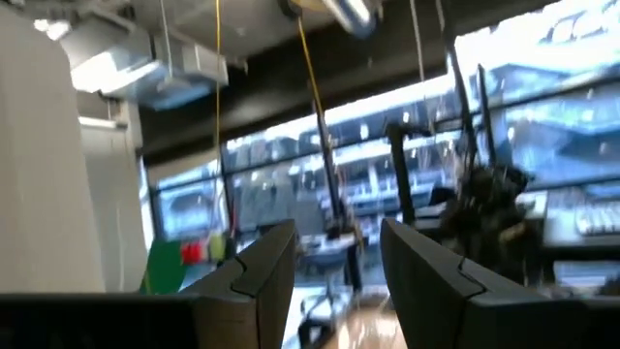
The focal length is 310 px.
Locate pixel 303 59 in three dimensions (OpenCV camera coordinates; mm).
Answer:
(-100, -1282, 3409)

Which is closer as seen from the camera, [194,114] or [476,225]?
[476,225]

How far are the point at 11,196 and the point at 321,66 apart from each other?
3.41 metres

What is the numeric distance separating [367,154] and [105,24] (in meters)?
2.59

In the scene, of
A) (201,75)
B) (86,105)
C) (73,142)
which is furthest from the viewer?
(86,105)

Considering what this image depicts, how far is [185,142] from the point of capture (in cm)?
386.1

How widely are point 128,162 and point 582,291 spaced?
4600mm

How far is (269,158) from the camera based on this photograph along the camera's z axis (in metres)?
3.67

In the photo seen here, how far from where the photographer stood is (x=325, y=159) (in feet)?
11.40

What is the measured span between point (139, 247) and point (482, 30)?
472.4 cm

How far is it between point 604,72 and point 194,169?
4.22 meters

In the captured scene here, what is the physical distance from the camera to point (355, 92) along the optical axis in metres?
3.23

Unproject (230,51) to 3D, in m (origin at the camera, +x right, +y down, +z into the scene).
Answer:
(-0.911, -1.382, 3.439)

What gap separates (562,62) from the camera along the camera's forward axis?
2.72 m

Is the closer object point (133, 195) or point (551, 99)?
point (551, 99)

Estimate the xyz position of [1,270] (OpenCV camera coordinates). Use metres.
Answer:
(-0.123, 0.037, 0.123)

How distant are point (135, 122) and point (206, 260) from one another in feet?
8.00

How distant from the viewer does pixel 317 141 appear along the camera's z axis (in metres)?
3.50

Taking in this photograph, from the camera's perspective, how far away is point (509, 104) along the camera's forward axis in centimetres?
290.0

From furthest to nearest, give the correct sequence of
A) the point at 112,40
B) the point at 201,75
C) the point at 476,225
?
the point at 201,75 > the point at 112,40 > the point at 476,225

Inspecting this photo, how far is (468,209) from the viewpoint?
21.05 inches

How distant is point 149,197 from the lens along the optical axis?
417.7cm

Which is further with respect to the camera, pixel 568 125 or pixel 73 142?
pixel 568 125
